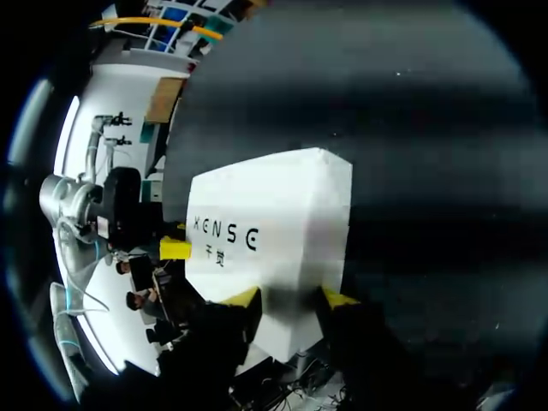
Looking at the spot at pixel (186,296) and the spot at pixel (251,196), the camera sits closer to the spot at pixel (251,196).
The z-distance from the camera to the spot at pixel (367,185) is 11.8 cm.
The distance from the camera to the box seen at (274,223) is 10.3 cm.
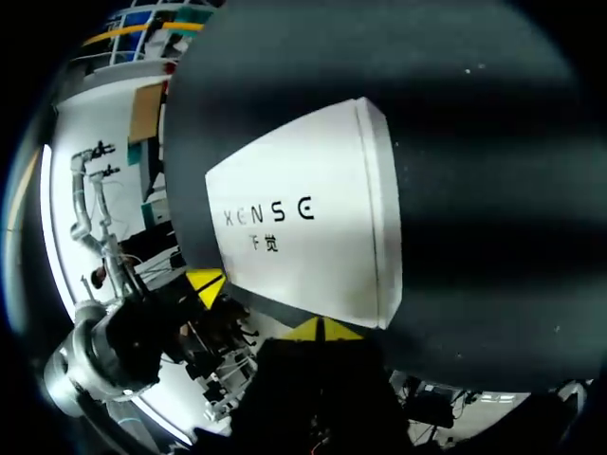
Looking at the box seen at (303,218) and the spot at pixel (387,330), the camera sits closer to the box seen at (303,218).
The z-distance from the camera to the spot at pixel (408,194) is 12.4 cm.
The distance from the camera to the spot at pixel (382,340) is 17.7 cm.
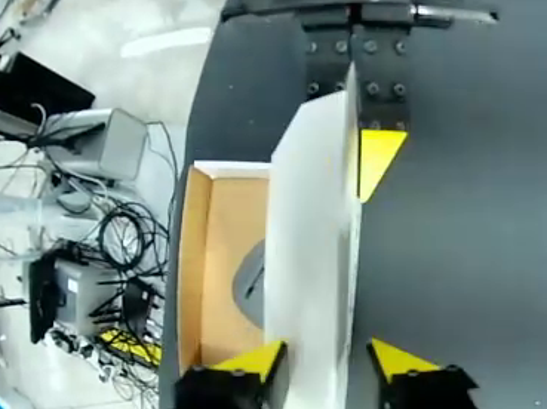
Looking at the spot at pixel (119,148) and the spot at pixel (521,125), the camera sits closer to the spot at pixel (521,125).
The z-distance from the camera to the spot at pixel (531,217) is 22.4 cm.
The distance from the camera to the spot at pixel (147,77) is 128.5 cm.
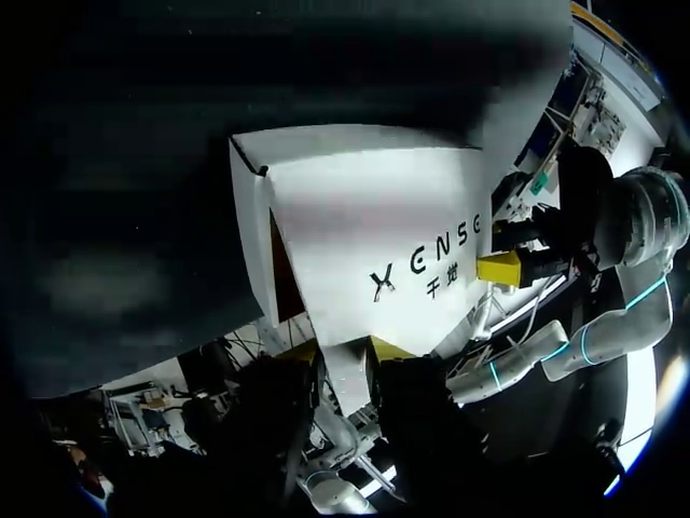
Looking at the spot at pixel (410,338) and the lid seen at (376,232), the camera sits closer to the lid seen at (376,232).
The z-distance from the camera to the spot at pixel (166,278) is 11.4 cm.
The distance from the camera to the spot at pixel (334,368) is 10.9 cm.
